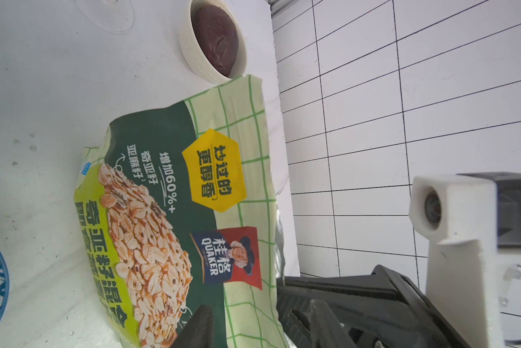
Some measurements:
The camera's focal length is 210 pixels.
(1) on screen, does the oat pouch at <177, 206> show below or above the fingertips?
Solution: The oat pouch at <177, 206> appears above the fingertips in the photo.
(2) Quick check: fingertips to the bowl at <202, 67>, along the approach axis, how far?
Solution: It's 10.6 in.
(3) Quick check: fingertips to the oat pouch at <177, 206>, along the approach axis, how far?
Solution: It's 2.5 in.
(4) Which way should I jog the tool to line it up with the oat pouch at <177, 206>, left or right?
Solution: Confirmed: left.
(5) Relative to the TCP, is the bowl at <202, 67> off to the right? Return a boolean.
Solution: False
